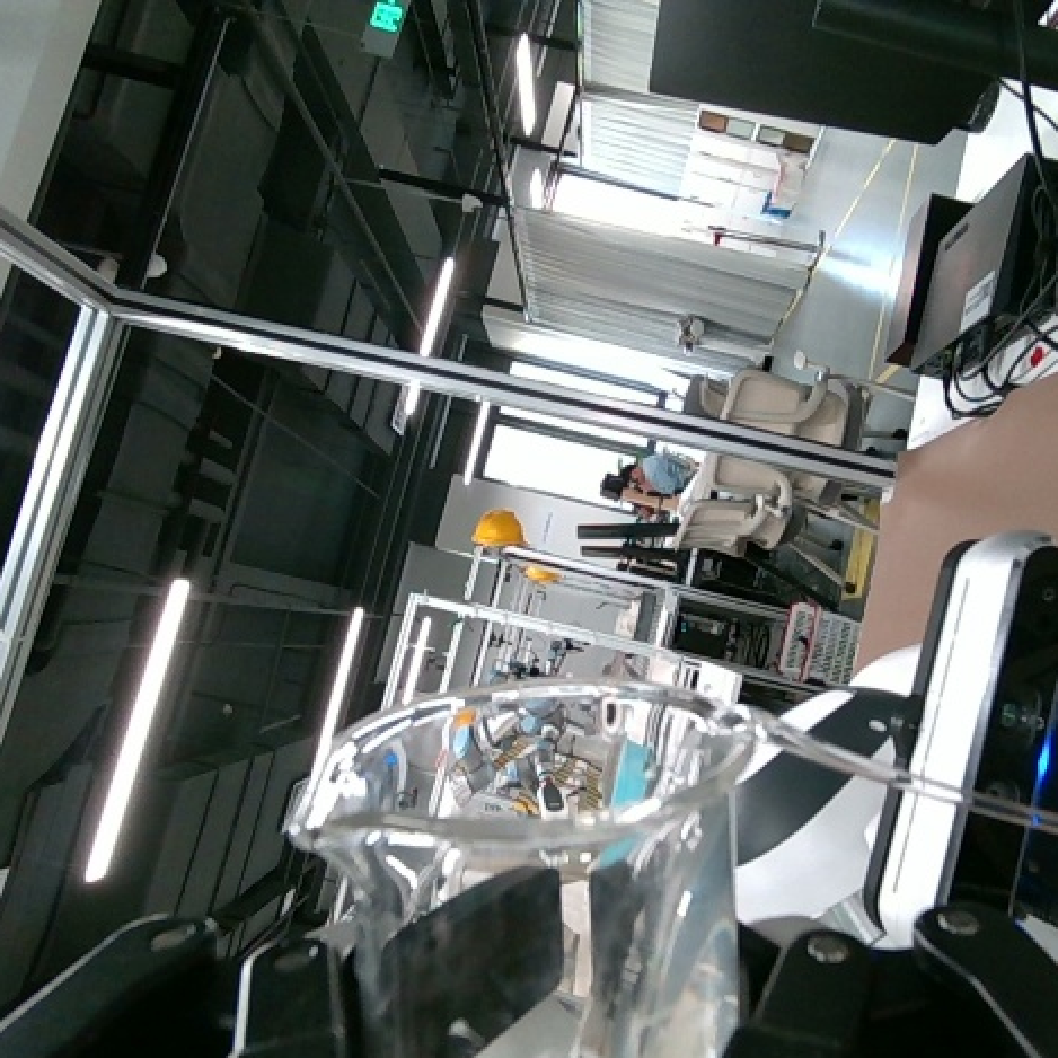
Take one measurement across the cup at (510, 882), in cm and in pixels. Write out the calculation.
Real size ≈ 4.4 cm
Edge pixels: (350, 882), (732, 882)
Size in pixels = 732 − 350 = 382 px
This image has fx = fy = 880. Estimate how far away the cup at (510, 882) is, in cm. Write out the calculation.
Distance = focal length × real size ÷ size in pixels = 880 × 4.4 ÷ 382 = 10.1 cm
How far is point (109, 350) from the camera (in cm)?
119.9
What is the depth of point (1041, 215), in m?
0.883
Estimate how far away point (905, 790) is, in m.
0.199
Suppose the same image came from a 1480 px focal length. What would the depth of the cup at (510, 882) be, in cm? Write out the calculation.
Distance = focal length × real size ÷ size in pixels = 1480 × 4.4 ÷ 382 = 17.0 cm
